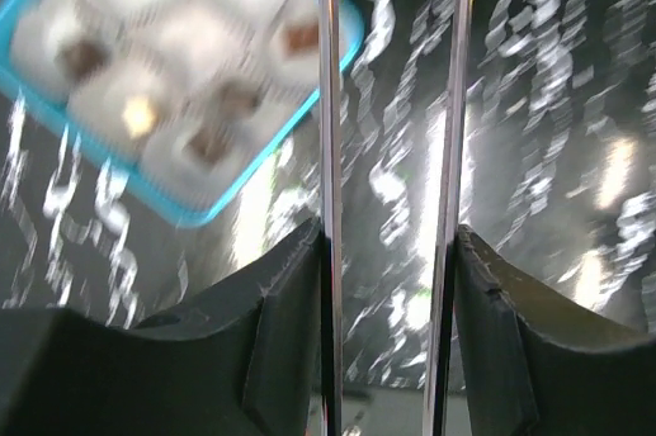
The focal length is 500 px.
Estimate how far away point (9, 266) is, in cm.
39.7
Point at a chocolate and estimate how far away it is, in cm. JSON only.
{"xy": [83, 57], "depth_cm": 34.7}
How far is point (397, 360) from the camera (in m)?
0.437
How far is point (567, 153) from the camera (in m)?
0.413
